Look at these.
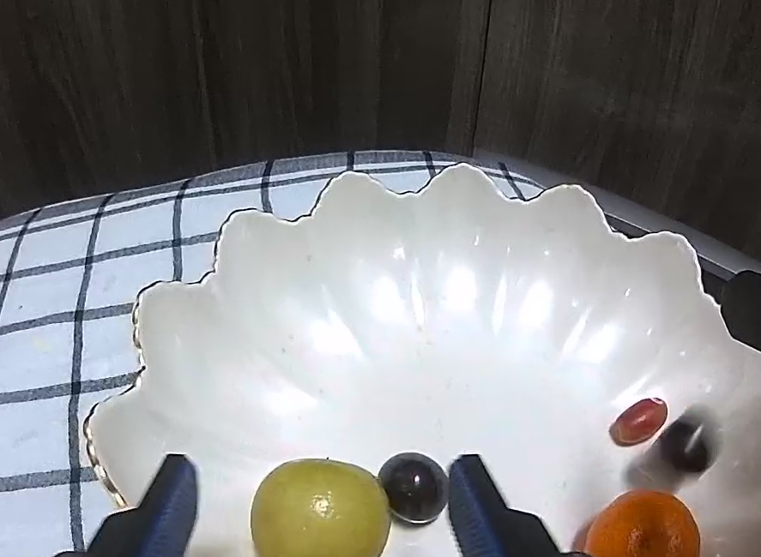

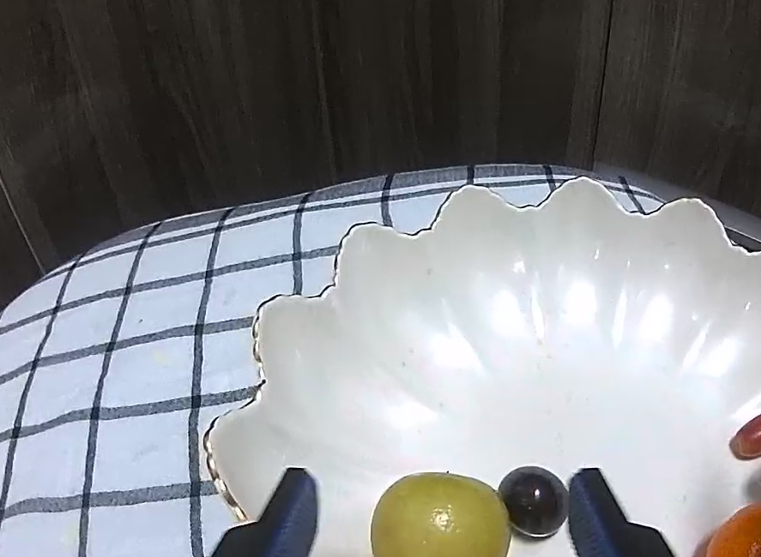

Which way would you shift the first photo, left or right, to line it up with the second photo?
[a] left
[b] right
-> [b] right
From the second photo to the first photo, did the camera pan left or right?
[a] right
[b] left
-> [a] right
